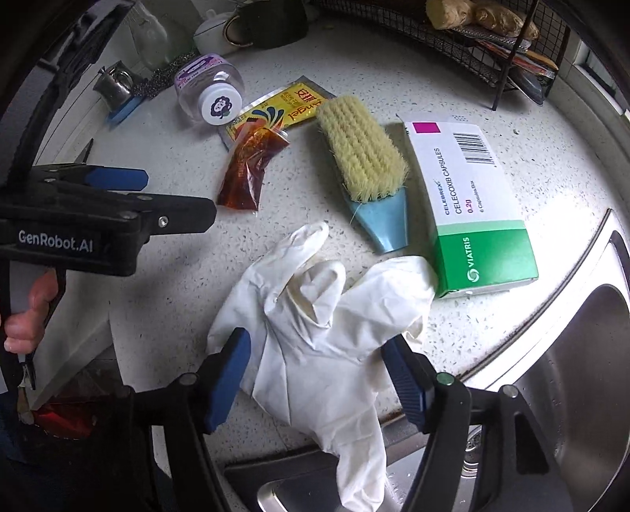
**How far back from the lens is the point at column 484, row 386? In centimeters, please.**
10

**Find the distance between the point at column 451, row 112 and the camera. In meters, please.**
0.15

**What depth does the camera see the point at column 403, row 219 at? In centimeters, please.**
13

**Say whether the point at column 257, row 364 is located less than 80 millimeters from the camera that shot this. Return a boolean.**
false

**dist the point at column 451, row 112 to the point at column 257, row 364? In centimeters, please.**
24

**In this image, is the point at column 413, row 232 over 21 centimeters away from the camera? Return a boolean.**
false

